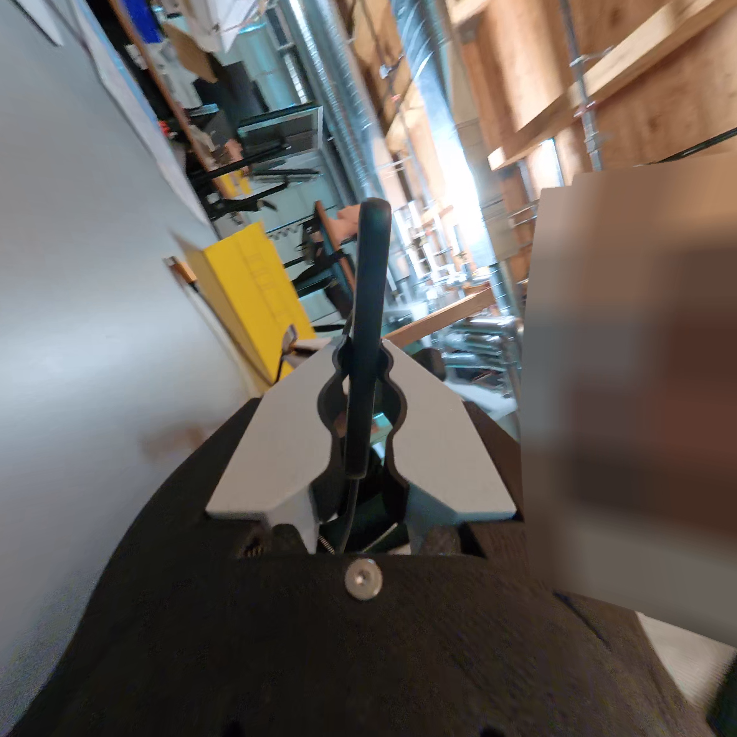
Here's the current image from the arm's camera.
[INFO] Euclidean the spot at pixel (134, 566)–the spot at pixel (119, 354) (m): 0.137
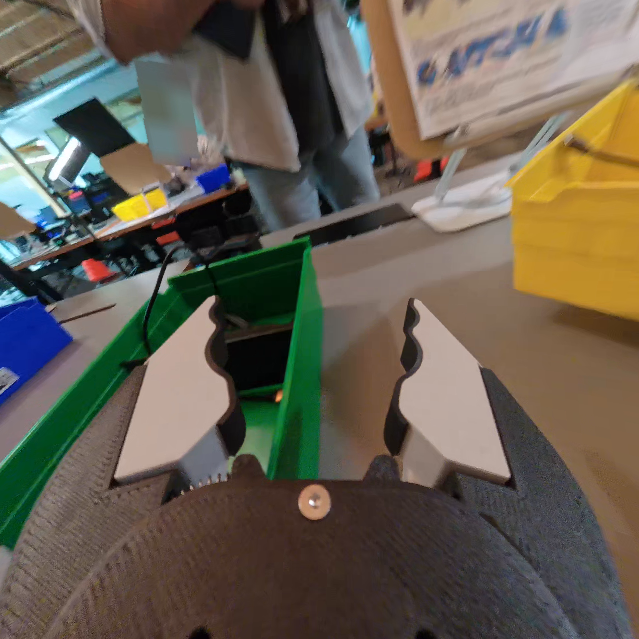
[INFO] Euclidean the spot at pixel (348, 229)–the spot at pixel (23, 44) (m): 7.787
